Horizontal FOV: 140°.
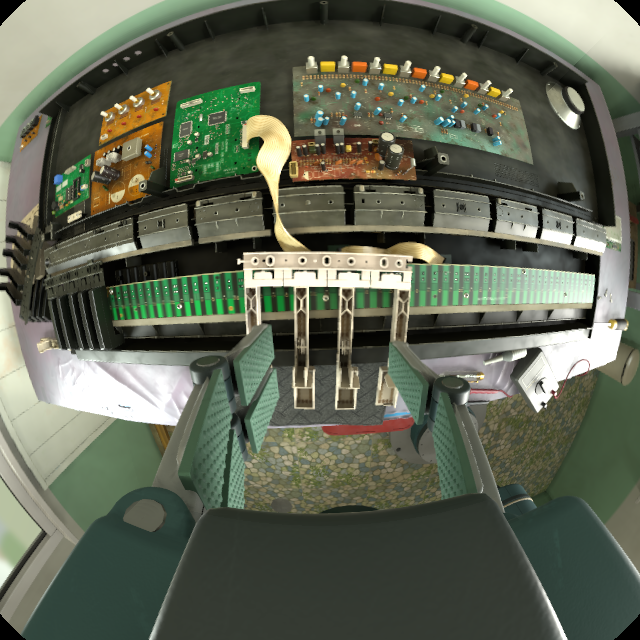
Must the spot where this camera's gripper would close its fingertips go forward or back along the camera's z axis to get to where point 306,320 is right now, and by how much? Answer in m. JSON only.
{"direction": "forward", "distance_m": 0.098}

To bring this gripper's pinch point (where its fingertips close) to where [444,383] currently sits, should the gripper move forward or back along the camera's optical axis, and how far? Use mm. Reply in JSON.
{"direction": "back", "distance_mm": 54}

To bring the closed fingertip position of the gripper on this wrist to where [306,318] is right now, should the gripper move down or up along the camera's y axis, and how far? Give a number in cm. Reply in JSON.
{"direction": "up", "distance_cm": 3.7}

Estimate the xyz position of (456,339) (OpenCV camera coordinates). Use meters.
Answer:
(0.162, 0.023, 0.281)

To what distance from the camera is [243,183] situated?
24.6cm

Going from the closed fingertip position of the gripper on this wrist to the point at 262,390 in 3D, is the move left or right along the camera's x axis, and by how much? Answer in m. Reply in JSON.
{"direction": "left", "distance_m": 0.045}

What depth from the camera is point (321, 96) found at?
21.5 cm

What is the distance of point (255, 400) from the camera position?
14.8 centimetres

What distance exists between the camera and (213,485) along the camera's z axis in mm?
63

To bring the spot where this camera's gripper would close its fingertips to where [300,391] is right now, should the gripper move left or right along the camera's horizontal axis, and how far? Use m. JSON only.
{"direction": "left", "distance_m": 0.031}

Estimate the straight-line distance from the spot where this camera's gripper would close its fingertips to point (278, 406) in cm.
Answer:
20.5

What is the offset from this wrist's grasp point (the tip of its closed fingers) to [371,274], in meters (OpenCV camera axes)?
(0.041, -0.079, 0.075)

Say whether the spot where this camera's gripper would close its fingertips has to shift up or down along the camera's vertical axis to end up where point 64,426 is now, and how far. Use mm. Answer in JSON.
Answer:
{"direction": "down", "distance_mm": 394}

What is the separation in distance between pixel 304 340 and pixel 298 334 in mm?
12

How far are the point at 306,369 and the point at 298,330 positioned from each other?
4.5cm

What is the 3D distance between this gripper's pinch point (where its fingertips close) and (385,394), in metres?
0.147

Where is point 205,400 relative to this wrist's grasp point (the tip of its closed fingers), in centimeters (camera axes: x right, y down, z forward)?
(-4.9, -0.7, -8.7)

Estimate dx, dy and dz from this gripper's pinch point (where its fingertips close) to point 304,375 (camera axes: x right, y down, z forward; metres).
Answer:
(-0.024, 0.022, 0.093)

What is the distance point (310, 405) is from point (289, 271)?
0.502 ft

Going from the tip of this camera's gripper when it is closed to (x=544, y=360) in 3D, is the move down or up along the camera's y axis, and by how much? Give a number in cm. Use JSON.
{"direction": "down", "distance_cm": 2.9}
